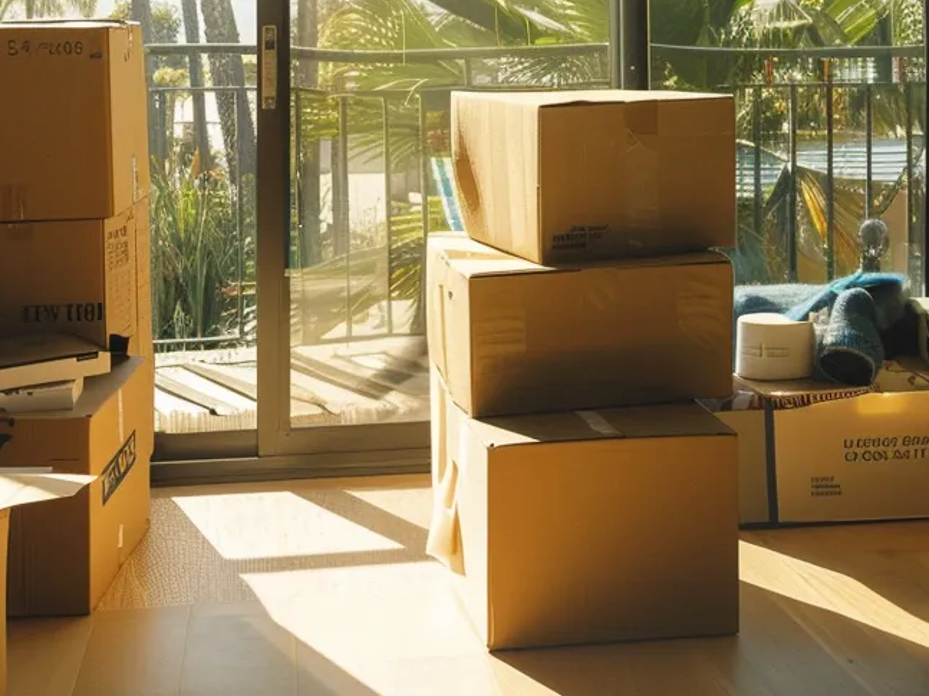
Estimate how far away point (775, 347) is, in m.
3.60
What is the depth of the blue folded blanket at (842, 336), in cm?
373.0
